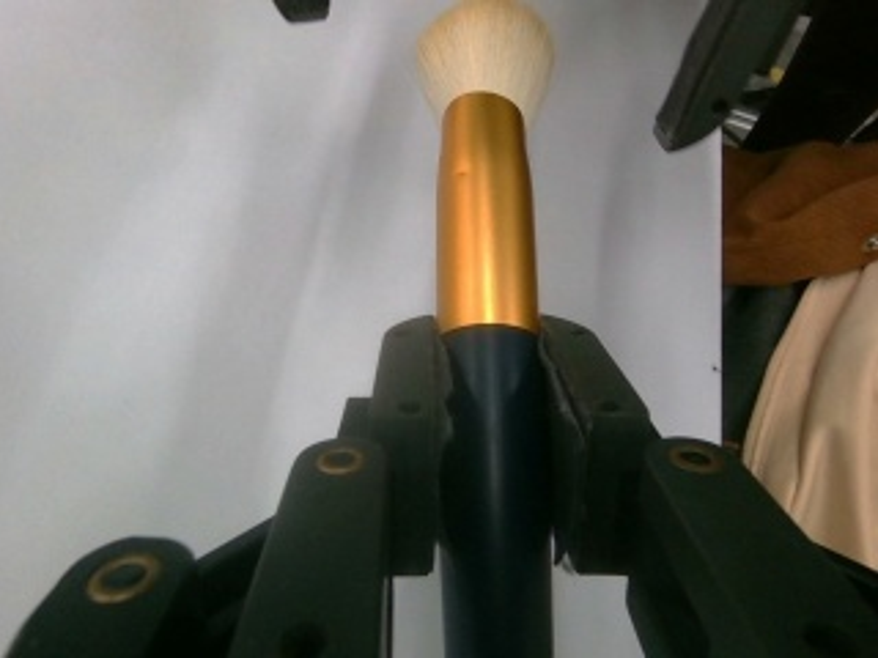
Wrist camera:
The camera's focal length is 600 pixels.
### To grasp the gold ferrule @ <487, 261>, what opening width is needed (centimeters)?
About 1.5cm, judging by the image.

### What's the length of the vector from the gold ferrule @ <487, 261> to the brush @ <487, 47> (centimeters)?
About 3.8cm.

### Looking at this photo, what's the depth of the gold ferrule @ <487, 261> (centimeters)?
Somewhere near 8.6cm.

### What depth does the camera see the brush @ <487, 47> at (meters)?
Its depth is about 0.097m.

